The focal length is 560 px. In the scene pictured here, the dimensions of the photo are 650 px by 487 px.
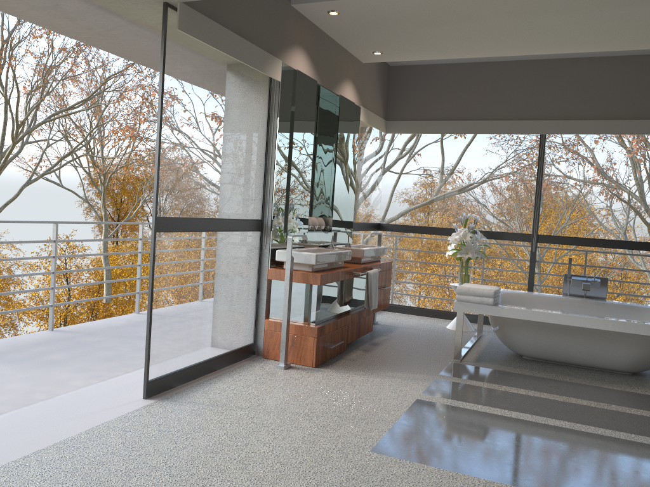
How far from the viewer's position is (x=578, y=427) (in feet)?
10.9

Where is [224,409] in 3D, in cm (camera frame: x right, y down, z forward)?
(-58, 99, 324)

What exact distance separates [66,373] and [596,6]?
14.7ft

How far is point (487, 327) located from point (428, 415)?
319 centimetres

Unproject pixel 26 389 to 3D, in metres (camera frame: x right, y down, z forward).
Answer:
(-1.78, 0.91, 3.36)

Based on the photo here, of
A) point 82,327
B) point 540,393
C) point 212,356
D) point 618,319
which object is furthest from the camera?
point 212,356

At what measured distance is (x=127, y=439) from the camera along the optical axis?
2.76m

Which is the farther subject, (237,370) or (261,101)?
(261,101)

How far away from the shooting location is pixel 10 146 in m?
23.4

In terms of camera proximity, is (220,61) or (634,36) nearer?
(634,36)

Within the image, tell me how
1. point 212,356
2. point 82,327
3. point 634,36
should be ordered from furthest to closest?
point 212,356
point 82,327
point 634,36

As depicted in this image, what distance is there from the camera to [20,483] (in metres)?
2.27

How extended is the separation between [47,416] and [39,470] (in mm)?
630

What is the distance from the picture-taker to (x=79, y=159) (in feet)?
123

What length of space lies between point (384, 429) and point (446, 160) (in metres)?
6.31

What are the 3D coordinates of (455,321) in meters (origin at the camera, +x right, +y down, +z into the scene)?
(1.41, 0.91, 6.09)

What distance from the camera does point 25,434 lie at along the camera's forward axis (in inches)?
108

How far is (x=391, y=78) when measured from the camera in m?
6.84

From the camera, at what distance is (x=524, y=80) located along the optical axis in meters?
6.24

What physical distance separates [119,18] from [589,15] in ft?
11.1

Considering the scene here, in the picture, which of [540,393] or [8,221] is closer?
[540,393]

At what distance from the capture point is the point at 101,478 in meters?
2.35

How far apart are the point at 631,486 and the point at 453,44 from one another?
3.89m
